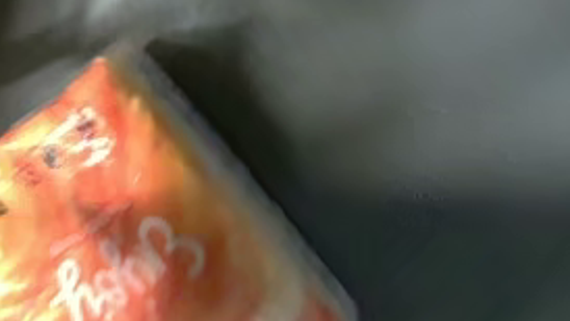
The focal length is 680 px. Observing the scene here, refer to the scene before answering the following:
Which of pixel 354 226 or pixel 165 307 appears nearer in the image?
pixel 165 307

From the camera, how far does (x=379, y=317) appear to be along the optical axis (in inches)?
5.94

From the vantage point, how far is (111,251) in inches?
4.90

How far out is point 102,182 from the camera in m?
0.122

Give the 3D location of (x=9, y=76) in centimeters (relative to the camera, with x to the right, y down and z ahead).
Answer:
(-5.9, -1.8, 14.0)

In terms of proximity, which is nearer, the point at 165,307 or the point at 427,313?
the point at 165,307

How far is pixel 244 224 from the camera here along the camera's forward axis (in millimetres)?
124

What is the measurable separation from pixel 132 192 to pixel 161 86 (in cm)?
2.3

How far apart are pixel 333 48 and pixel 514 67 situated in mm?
36

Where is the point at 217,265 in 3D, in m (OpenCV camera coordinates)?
(-0.012, 0.018, 0.123)

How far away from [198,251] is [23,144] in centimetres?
3.7

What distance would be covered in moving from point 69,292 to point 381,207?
64 mm

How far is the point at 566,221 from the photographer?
5.58 inches

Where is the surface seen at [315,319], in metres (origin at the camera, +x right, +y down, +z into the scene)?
(0.005, 0.028, 0.126)

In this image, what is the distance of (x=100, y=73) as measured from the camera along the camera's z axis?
0.119m

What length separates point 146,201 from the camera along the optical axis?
0.400ft

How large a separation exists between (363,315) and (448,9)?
6.7 cm

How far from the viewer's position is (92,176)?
12.2cm

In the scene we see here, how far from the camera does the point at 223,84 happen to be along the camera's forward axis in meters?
0.142

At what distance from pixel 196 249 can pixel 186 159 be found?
0.016 metres

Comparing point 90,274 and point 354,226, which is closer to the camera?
point 90,274
